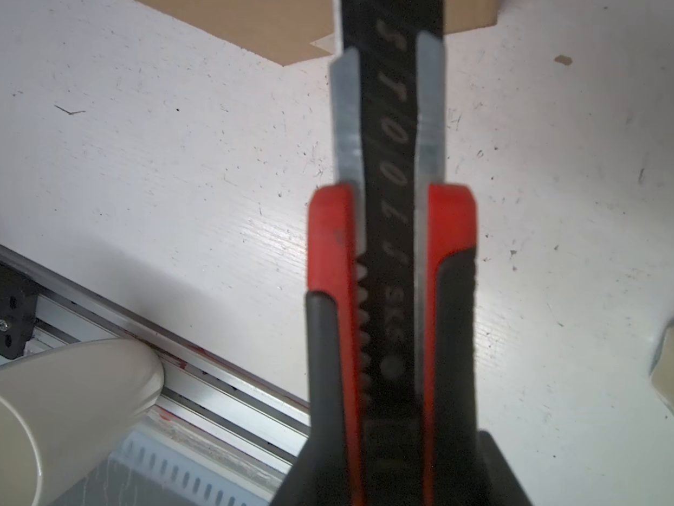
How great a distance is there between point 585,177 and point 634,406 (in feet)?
0.469

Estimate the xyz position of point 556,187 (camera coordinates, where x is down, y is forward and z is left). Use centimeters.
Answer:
(-3.6, 19.5, -13.0)

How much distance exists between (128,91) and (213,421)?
24.1 cm

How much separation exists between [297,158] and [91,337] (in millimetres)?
235

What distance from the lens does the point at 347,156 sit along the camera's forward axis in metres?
0.061

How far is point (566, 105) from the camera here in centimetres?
18.4

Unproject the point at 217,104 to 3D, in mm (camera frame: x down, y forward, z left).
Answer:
(-93, 257, 76)

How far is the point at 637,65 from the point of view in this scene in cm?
16.7

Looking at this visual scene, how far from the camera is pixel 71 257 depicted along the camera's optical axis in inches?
13.07

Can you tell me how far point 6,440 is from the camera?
0.272 metres

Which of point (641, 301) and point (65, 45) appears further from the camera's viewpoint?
point (65, 45)

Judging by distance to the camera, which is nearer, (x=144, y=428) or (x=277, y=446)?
(x=277, y=446)

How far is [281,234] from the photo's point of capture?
26.4cm

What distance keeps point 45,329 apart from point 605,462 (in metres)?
0.452

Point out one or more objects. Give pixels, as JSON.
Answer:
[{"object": "red-black utility knife", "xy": [389, 258]}]

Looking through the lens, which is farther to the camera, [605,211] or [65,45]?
[65,45]

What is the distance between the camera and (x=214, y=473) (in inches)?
13.18

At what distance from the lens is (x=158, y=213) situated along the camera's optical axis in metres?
0.294
